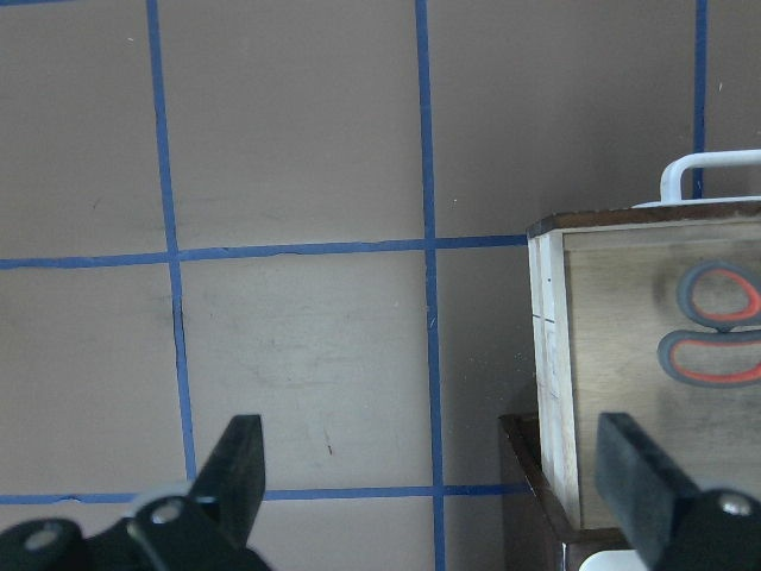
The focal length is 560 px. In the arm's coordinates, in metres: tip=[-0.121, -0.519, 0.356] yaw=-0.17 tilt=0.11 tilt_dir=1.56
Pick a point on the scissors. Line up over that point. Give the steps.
Scissors: pixel (672, 347)
Spot straight below the gripper: (418, 288)
Gap right in the image ≈ 0.173 m
Gap up in the image ≈ -0.029 m
Image right, in the arm's axes = (cos(yaw), sin(yaw)) = (cos(-0.17), sin(-0.17)) = (0.986, -0.169)
Image up, in the arm's axes = (-sin(yaw), cos(yaw)) = (0.169, 0.986)
Move = gap right * image right + gap up * image up = 0.173 * (0.986, -0.169) + (-0.029) * (0.169, 0.986) = (0.166, -0.058) m
Goal = tip + move = (-0.121, -0.519) + (0.166, -0.058) = (0.045, -0.577) m
Length of the move = sqrt(0.166^2 + (-0.058)^2) = 0.176 m
Lined up before moving (within 0.02 m)? 0.176 >= 0.02, so no
